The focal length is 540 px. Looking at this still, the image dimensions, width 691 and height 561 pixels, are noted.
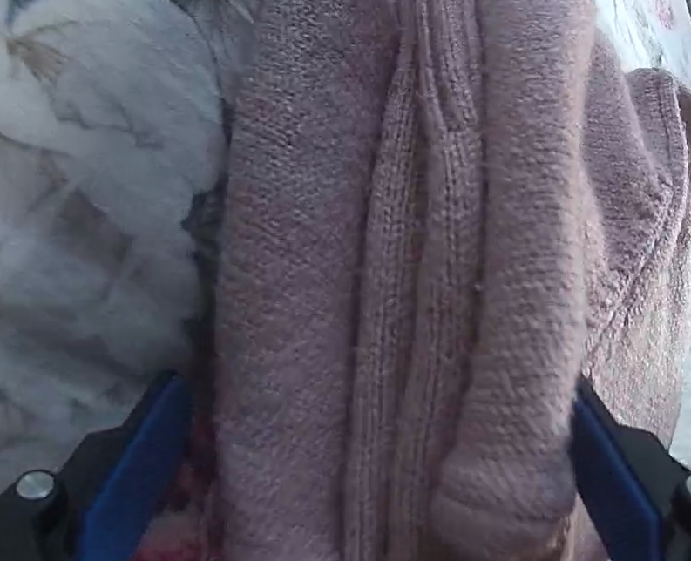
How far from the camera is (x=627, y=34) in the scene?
0.415 m

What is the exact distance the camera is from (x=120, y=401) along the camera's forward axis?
9.9 cm

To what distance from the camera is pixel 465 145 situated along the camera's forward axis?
104 millimetres

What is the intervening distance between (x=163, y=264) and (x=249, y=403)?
0.033 metres

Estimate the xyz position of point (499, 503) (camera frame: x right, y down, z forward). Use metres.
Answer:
(0.025, 0.038, 0.082)

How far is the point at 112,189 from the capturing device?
0.096 m

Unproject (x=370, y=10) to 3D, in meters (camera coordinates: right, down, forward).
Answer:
(0.005, -0.061, 0.111)

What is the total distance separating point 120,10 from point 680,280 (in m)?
0.200

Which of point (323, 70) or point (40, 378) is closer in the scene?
point (40, 378)

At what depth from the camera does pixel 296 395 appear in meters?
0.101

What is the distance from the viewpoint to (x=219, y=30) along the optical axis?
11.2 centimetres

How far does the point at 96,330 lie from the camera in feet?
0.312

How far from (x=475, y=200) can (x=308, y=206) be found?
0.107 ft

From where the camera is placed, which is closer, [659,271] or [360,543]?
[360,543]

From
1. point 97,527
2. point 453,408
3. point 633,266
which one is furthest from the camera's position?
point 633,266

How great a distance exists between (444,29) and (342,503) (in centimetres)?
10.7

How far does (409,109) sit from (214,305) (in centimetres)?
6.0

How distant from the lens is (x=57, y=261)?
89mm

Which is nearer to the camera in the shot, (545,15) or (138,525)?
(138,525)

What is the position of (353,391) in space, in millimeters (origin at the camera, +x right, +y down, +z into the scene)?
(2, 23, 109)

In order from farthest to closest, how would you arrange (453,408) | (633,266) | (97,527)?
(633,266) → (453,408) → (97,527)

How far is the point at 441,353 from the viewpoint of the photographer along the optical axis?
0.323 feet

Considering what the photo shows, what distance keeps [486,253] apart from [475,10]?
0.062 m
